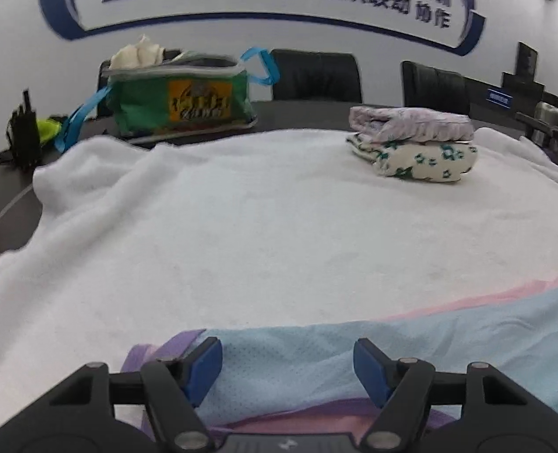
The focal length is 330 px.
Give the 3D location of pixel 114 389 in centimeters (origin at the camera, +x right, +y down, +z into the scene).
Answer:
(-5.0, 4.7, 8.0)

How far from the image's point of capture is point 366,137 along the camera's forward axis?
1.491 feet

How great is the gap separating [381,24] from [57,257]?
9.640 feet

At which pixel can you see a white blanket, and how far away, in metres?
(267, 222), 0.317 metres

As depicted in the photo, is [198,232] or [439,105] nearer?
[198,232]

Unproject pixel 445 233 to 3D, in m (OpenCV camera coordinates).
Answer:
(0.174, 0.004, 0.314)

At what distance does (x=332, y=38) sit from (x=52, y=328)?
8.983 ft

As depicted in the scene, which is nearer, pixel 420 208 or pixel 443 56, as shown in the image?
pixel 420 208

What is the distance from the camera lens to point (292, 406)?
5.18 inches

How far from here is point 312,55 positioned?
1544mm

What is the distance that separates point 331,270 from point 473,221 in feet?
0.70

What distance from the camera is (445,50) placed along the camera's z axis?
255.3cm

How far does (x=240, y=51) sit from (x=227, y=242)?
93.24 inches

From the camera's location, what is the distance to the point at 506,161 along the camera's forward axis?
60.2 cm

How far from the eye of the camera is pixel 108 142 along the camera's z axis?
1.305ft

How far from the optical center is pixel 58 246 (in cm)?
23.7

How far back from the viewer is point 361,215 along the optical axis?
13.22 inches

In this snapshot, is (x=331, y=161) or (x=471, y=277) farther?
(x=331, y=161)
